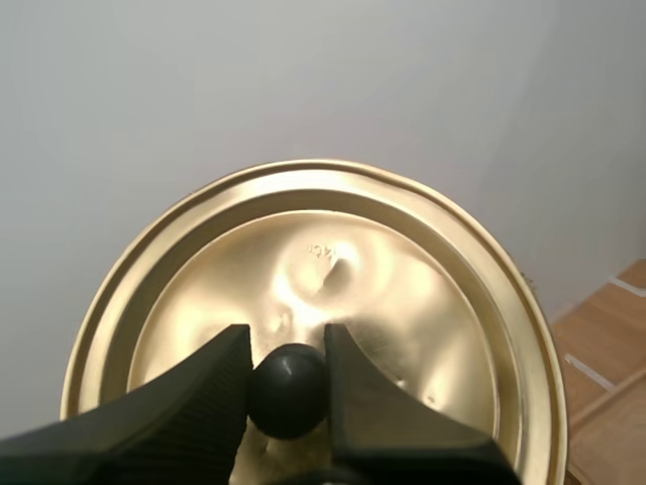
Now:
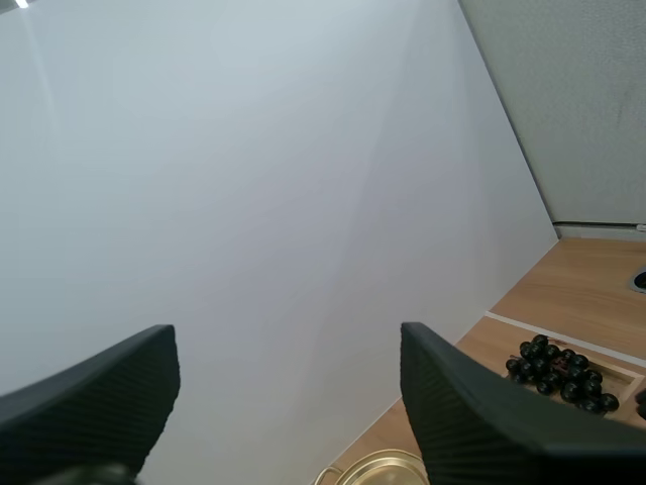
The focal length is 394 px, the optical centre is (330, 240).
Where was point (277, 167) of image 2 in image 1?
[388, 37]
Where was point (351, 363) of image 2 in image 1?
hidden
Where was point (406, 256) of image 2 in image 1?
[525, 172]
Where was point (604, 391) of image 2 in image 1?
out of view
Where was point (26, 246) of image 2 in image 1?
[48, 143]
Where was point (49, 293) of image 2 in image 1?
[88, 208]
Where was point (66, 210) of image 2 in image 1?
[95, 93]
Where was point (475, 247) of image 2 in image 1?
[608, 163]
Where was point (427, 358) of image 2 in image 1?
on the gripper
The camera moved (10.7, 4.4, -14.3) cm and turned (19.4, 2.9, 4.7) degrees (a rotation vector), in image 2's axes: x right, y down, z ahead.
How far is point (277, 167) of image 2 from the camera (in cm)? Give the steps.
Match in image 1: (388, 37)
Lens distortion: small
Corrected for the turn = (388, 37) rotated by (-19.4, -2.9, -4.7) degrees = (353, 183)
Shift in x = 353 - 277 = 76 px
Pixels from centre = 353 - 330 = 23 px
Depth = (focal length * move right - pixels from centre * move ahead) / shift = (394 * 10.7 - 23 * (-14.3)) / 76 = (4215.8 - (-328.9)) / 76 = 4544.7 / 76 = 59.8 cm
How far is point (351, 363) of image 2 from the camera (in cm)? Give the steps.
Match in image 1: hidden, so can't triangulate
Depth by eye: about 67.5 cm
